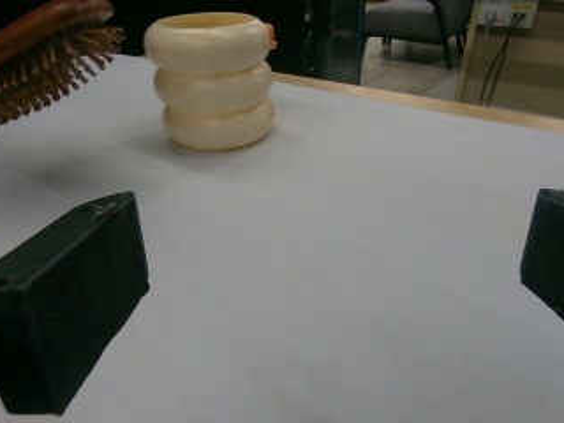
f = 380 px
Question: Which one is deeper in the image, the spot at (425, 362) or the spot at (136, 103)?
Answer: the spot at (136, 103)

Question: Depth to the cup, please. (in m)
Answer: 0.305 meters

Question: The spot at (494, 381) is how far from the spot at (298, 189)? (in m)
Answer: 0.177 meters

